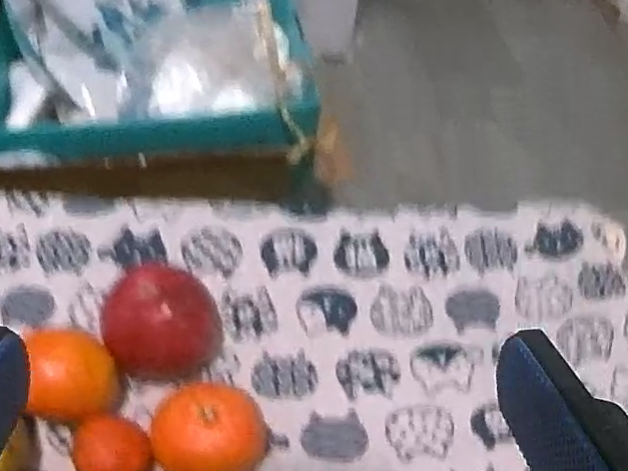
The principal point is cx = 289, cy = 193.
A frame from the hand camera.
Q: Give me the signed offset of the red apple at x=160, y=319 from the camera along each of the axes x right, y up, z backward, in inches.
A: (-2.3, -3.3, -13.1)
